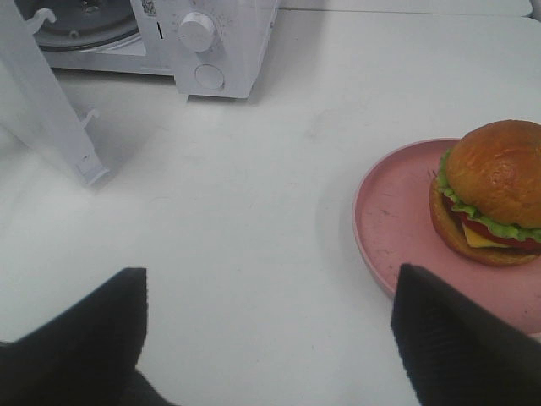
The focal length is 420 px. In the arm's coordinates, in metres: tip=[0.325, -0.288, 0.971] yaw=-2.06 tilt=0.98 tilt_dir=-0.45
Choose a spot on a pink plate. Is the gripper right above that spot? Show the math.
Pink plate: at (398, 216)
Going straight down, the gripper lands: below the picture
Error right in the picture ≈ 0.116 m
Error up in the picture ≈ 0.169 m
Picture right, in the arm's axes = (cos(yaw), sin(yaw)) = (cos(-2.06), sin(-2.06)) = (-0.470, -0.883)
Picture up, in the arm's axes = (-sin(yaw), cos(yaw)) = (0.883, -0.470)
Move = error right · picture right + error up · picture up = 0.116 · (-0.470, -0.883) + 0.169 · (0.883, -0.470) = (0.095, -0.182) m
New position = tip + move = (0.325, -0.288) + (0.095, -0.182) = (0.420, -0.470) m
Distance to move = √(0.095² + (-0.182)²) = 0.205 m
Lined up (within 0.02 m)? 0.205 ≥ 0.02, so no
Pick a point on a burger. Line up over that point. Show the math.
Burger: at (493, 193)
Going straight down, the gripper lands: below the picture
Error right in the picture ≈ 0.159 m
Error up in the picture ≈ 0.132 m
Picture right, in the arm's axes = (cos(yaw), sin(yaw)) = (cos(-2.06), sin(-2.06)) = (-0.470, -0.883)
Picture up, in the arm's axes = (-sin(yaw), cos(yaw)) = (0.883, -0.470)
Move = error right · picture right + error up · picture up = 0.159 · (-0.470, -0.883) + 0.132 · (0.883, -0.470) = (0.042, -0.202) m
New position = tip + move = (0.325, -0.288) + (0.042, -0.202) = (0.367, -0.490) m
Distance to move = √(0.042² + (-0.202)²) = 0.206 m
Lined up before moving (within 0.02 m)? 0.206 ≥ 0.02, so no
